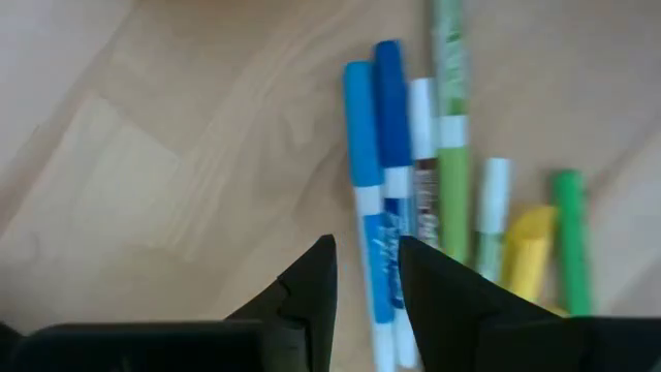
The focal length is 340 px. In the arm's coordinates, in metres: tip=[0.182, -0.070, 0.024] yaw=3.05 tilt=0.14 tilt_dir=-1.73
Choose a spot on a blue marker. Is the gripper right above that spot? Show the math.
Blue marker: pixel (360, 196)
Going straight down, the gripper lands at: (355, 214)
Gap right in the picture ≈ 0.001 m
Gap up in the picture ≈ 0.007 m
Picture right, in the arm's axes = (cos(yaw), sin(yaw)) = (cos(3.05), sin(3.05)) = (-0.996, 0.091)
Picture up, in the arm's axes = (-sin(yaw), cos(yaw)) = (-0.091, -0.996)
Move = gap right × picture right + gap up × picture up = 0.001 × (-0.996, 0.091) + 0.007 × (-0.091, -0.996) = (-0.002, -0.007) m
Goal = tip + move = (0.182, -0.070) + (-0.002, -0.007) = (0.180, -0.077) m
Length of the move = √((-0.002)² + (-0.007)²) = 0.007 m
Lined up (within 0.02 m)? 0.007 < 0.02, so yes
